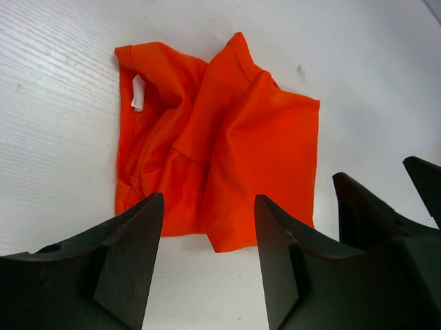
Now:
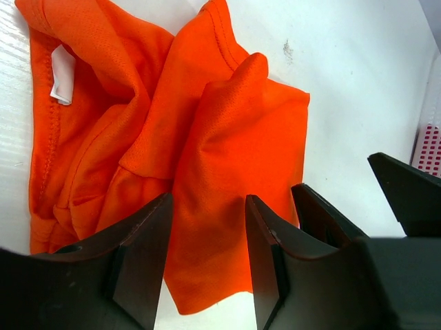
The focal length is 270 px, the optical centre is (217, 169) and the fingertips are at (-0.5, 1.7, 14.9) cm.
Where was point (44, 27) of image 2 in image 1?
[129, 64]
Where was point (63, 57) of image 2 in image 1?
[138, 82]
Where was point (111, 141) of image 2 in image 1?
[166, 132]
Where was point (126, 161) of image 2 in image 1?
[176, 145]
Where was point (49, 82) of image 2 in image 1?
[130, 98]
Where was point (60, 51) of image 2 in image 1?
[137, 78]
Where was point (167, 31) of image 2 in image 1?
[203, 61]
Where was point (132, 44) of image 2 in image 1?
[180, 70]
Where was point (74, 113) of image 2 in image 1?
[144, 117]
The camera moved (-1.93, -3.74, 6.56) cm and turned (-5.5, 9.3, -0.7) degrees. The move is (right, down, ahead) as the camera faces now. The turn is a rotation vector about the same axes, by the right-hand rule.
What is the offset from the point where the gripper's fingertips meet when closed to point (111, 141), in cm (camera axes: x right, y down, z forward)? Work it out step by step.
Match in image 1: (166, 132)
Lens distortion: small
Without the rotation = (166, 132) rotated by (5.5, -9.3, 0.7) degrees = (118, 102)
Shift in y = 102 - 141 = -39 px
Pixels from centre = 102 - 169 = -67 px
Depth = (focal length * move down - pixels from centre * move ahead) / shift = (270 * (-3.74) - (-67) * 6.56) / (-39) = (-1009.8 - (-439.52)) / (-39) = -570.28 / (-39) = 14.6 cm
Right of the camera = (x - centre x) * depth / focal length = (111 - 217) * 14.6 / 270 = -5.7 cm
Down from the camera = (y - centre y) * depth / focal length = (141 - 169) * 14.6 / 270 = -1.5 cm
From the fingertips = (right, down, depth) - fingertips = (-5.7, -1.5, 14.6) - (-0.5, 1.7, 14.9) = (-5.2, -3.2, -0.3) cm
Is that point where the fingertips would close? no
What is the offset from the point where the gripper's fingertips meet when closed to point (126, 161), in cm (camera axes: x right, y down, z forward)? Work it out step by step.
Match in image 1: (176, 145)
Lens distortion: small
Without the rotation = (176, 145) rotated by (5.5, -9.3, 0.7) degrees = (129, 116)
Shift in y = 116 - 161 = -45 px
Pixels from centre = 116 - 169 = -53 px
Depth = (focal length * move down - pixels from centre * move ahead) / shift = (270 * (-3.74) - (-53) * 6.56) / (-45) = (-1009.8 - (-347.68)) / (-45) = -662.12 / (-45) = 14.7 cm
Right of the camera = (x - centre x) * depth / focal length = (126 - 217) * 14.7 / 270 = -5.0 cm
Down from the camera = (y - centre y) * depth / focal length = (161 - 169) * 14.7 / 270 = -0.4 cm
From the fingertips = (right, down, depth) - fingertips = (-5.0, -0.4, 14.7) - (-0.5, 1.7, 14.9) = (-4.5, -2.1, -0.2) cm
Is that point where the fingertips would close? maybe
